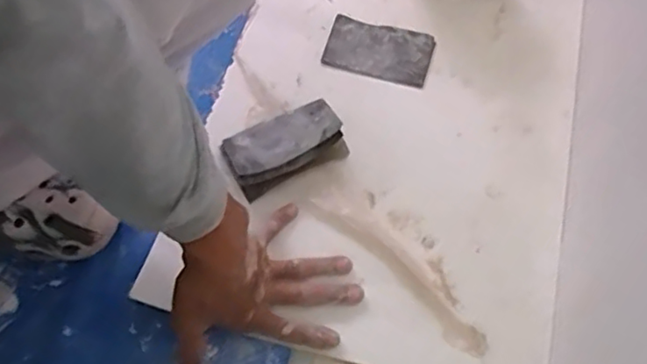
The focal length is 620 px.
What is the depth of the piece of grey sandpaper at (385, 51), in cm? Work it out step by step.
Edges: (327, 38), (431, 63)
Actual size ≈ 11.9 cm
Size in pixels = √((431 - 327)² + (63 - 38)²) = 107 px
Distance = focal length · actual size / size in pixels = 620 · 11.9 / 107 = 69.0 cm
